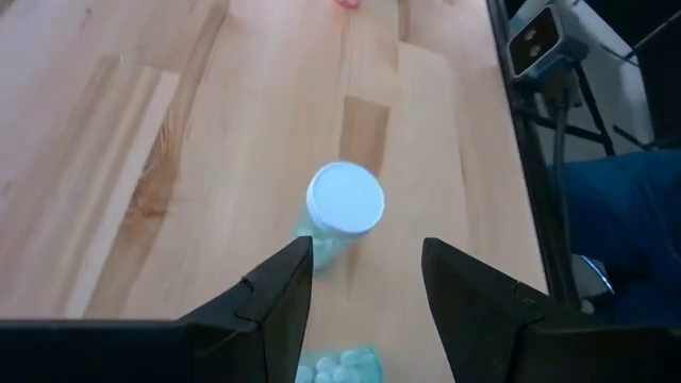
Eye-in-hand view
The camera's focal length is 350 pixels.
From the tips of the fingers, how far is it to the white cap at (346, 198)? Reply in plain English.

Approximately 0.020 meters.

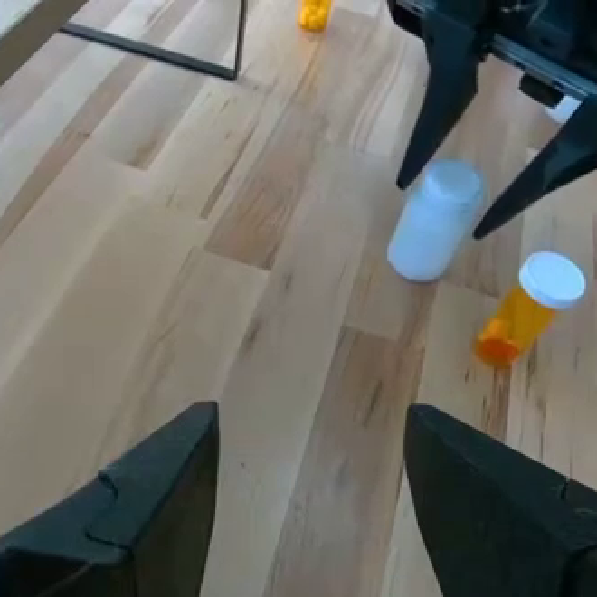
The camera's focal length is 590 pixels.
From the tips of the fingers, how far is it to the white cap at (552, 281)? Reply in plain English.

Approximately 0.182 meters.

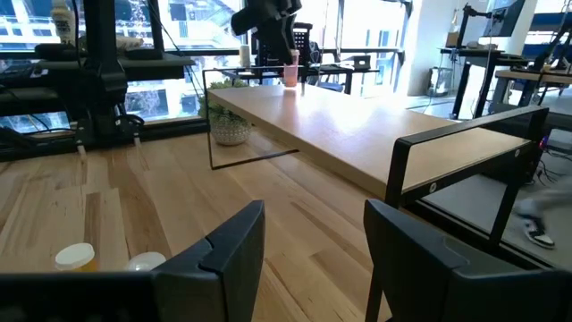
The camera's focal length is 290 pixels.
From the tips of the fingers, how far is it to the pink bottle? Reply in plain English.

Approximately 0.445 meters.

